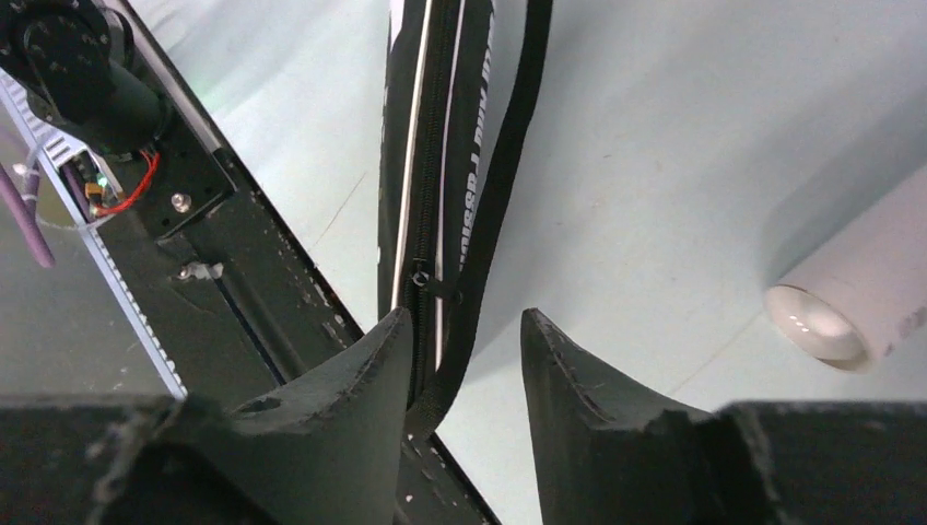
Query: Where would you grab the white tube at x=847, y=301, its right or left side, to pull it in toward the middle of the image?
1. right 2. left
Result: 2. left
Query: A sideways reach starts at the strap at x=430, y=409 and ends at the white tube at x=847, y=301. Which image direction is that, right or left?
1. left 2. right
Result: 2. right
